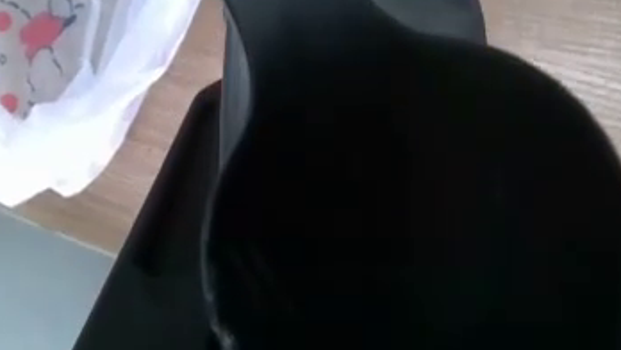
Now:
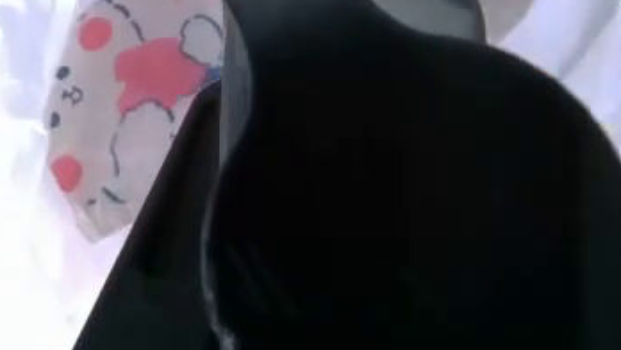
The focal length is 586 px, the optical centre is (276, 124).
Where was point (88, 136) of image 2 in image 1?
[15, 79]
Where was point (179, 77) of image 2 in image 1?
[52, 29]
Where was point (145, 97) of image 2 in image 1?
[38, 46]
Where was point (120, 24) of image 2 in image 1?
[14, 12]
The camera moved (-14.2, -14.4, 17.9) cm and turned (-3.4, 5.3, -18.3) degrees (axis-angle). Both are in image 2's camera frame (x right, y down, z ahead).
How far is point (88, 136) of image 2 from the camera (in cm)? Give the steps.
Same point in image 1: (15, 79)
Lens distortion: small
Without the rotation = (15, 79) rotated by (3.4, -5.3, 18.3) degrees = (-20, -52)
Disparity in y = -52 − 136 = -188 px
Pixels from centre = -52 − 124 = -176 px
Depth = (focal length × move down − pixels from centre × move ahead) / disparity = (586 × (-14.4) − (-176) × 17.9) / (-188) = (-8438.4 − (-3150.4)) / (-188) = -5288 / (-188) = 28.1 cm
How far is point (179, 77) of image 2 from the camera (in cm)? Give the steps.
Same point in image 1: (52, 29)
Lens distortion: small
Without the rotation = (52, 29) rotated by (3.4, -5.3, 18.3) degrees = (34, -89)
Disparity in y = -89 − 77 = -166 px
Pixels from centre = -89 − 124 = -213 px
Depth = (focal length × move down − pixels from centre × move ahead) / disparity = (586 × (-14.4) − (-213) × 17.9) / (-166) = (-8438.4 − (-3812.7)) / (-166) = -4625.7 / (-166) = 27.9 cm
